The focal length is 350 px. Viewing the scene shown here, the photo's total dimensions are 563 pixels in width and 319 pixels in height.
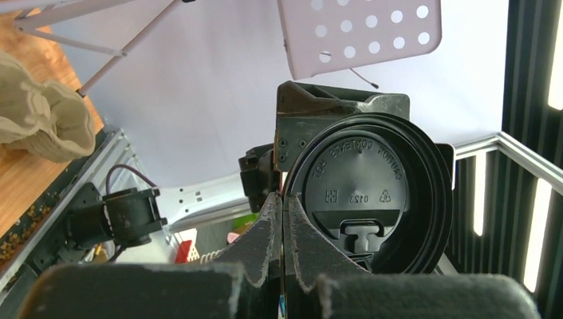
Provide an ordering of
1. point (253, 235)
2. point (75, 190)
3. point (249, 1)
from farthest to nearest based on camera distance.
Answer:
point (249, 1), point (75, 190), point (253, 235)

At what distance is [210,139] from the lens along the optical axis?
2.757ft

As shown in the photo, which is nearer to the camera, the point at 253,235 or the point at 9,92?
the point at 253,235

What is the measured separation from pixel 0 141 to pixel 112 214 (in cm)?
17.2

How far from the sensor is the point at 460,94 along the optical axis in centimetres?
85.1

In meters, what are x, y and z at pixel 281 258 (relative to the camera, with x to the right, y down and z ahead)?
(0.000, 0.024, 0.083)

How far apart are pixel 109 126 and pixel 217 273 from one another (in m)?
0.864

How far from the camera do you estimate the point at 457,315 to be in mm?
31

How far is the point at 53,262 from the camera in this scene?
1.642 feet

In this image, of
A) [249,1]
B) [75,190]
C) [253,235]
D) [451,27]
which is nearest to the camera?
[253,235]

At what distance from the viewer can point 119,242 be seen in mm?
518

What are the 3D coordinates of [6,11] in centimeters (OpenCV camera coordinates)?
(-33.5, -18.1, 42.0)

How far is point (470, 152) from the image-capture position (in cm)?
93.3

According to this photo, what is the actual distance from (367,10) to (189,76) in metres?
0.399

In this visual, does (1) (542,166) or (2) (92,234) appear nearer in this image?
(2) (92,234)

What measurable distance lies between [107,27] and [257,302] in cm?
80.0

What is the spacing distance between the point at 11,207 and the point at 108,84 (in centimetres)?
37.8

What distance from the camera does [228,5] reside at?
0.696 metres

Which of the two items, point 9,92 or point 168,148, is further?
point 168,148

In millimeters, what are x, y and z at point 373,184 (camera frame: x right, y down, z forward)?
(45, 12, 168)

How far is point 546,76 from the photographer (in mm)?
1928

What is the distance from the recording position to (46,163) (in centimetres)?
54.5

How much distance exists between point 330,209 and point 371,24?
19.98 inches
